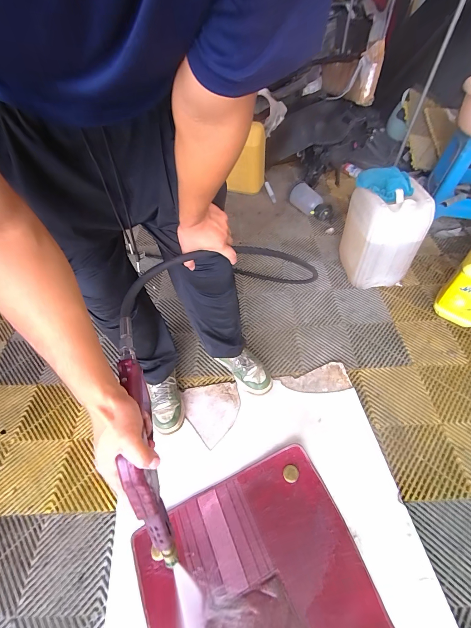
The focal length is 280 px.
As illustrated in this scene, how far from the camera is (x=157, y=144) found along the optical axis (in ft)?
1.614

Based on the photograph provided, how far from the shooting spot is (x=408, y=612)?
62.3 centimetres

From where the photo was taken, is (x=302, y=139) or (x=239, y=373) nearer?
(x=239, y=373)

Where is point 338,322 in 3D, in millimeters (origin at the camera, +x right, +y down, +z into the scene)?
(432, 37, 1153)

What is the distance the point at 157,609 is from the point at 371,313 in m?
1.173

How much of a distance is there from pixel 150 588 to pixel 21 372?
88.1 centimetres

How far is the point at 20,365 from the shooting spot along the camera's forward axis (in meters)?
1.105

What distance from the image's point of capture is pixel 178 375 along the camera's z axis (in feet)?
3.421

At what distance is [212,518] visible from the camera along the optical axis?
745 millimetres

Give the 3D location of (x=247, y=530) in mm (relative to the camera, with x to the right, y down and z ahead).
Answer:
(33, 573, 729)

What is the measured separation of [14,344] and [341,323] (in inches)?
54.23

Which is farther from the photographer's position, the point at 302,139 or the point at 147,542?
the point at 302,139

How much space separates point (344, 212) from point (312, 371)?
1.065m

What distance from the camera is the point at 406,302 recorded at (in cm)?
123.3

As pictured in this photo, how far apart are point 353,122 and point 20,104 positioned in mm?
1776

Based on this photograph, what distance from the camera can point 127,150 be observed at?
0.485 metres

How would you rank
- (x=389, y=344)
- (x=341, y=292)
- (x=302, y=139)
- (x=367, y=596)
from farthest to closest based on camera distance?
1. (x=302, y=139)
2. (x=341, y=292)
3. (x=389, y=344)
4. (x=367, y=596)

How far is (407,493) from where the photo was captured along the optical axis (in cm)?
78.5

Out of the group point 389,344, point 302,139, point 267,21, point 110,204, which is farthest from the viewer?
point 302,139

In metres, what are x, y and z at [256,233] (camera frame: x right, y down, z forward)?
(0.125, -0.484, 1.667)

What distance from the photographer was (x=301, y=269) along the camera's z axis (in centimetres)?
133.4

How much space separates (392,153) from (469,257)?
1200mm
